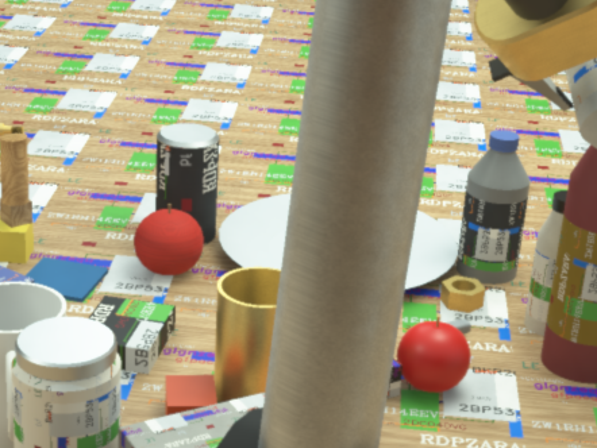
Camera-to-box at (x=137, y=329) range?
1.21 meters.

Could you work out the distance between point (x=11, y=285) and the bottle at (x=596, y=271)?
0.51 meters.

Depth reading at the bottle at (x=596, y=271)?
1.18 meters.

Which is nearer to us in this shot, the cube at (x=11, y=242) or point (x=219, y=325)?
Point (x=219, y=325).

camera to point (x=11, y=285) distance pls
1.10 meters.

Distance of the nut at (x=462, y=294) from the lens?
1.33 meters.

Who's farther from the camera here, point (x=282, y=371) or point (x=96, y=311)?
Point (x=96, y=311).

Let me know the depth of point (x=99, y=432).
0.97 meters.

